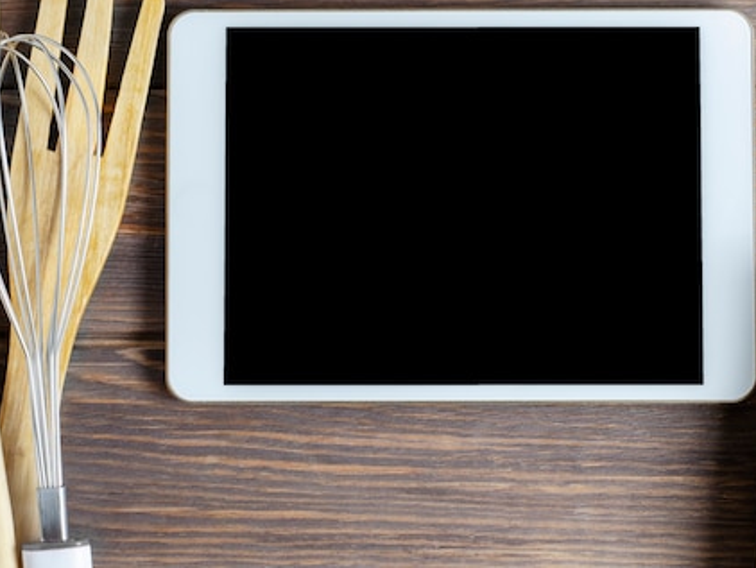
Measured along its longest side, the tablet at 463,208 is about 20.0 cm.
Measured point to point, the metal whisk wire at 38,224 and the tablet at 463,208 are 14.5 cm apart.
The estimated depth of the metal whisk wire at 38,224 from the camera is 54.3 cm.
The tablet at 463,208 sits 54.4 cm from the camera.
